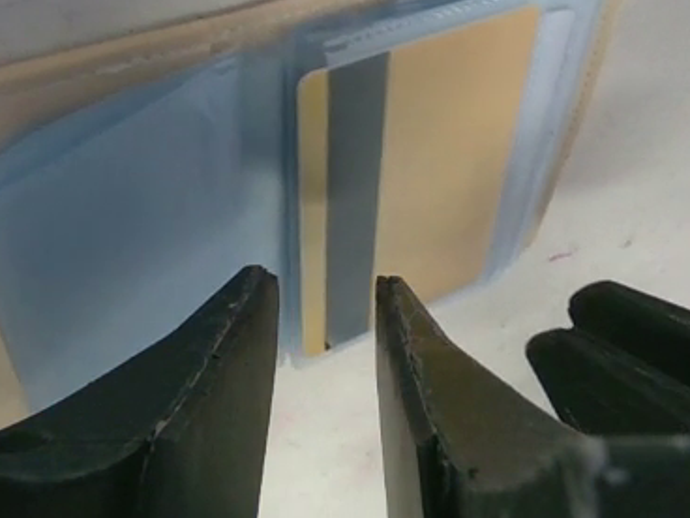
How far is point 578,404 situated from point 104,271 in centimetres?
9.9

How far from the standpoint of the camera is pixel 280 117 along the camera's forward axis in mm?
150

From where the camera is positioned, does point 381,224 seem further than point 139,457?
Yes

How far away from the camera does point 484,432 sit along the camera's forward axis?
0.078 m

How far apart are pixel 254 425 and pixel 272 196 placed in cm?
5.3

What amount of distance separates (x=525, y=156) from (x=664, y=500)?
16.8 cm

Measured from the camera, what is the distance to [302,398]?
0.244 m

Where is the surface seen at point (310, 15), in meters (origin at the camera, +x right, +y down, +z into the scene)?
(-0.006, -0.044, 0.143)

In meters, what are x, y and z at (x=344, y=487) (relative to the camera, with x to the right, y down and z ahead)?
(0.000, 0.084, 0.309)

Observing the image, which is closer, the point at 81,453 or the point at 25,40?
the point at 81,453

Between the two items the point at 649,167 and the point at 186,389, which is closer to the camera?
the point at 186,389

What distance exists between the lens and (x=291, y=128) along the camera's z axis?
0.491 feet

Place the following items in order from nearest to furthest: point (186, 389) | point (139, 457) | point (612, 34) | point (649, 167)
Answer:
point (139, 457), point (186, 389), point (612, 34), point (649, 167)

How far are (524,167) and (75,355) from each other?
111mm

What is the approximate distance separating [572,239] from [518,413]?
0.199 meters

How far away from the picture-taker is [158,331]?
0.168 meters

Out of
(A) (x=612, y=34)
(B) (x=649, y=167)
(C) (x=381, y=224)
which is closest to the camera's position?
(C) (x=381, y=224)

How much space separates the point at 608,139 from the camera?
0.239 meters

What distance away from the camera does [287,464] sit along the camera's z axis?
270 mm

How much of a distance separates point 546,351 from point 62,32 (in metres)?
0.114

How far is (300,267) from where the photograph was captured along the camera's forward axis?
0.175 meters

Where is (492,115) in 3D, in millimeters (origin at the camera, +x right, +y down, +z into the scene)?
(32, -31, 175)

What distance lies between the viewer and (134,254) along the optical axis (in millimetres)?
151
